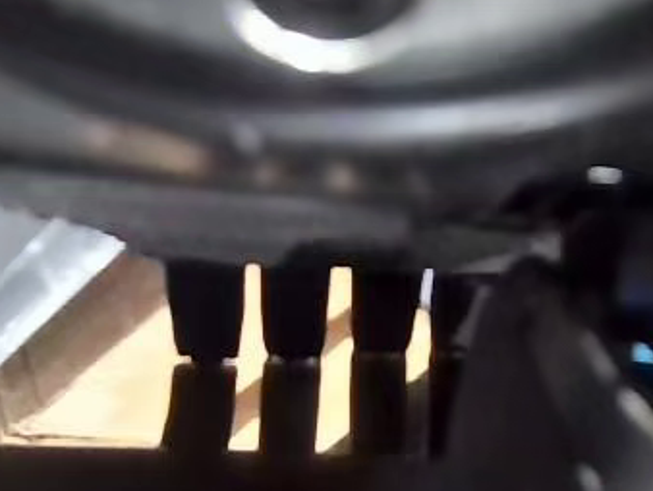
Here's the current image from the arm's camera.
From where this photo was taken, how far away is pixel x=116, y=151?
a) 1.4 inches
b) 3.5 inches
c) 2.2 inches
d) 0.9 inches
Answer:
c
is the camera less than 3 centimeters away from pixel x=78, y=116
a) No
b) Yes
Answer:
a
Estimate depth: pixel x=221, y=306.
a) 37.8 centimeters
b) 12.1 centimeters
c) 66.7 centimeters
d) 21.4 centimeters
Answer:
b
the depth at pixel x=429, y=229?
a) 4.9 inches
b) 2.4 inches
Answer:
b
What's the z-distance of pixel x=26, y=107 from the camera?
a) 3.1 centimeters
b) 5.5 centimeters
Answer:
b
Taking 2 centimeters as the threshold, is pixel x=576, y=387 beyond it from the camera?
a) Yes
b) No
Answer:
a
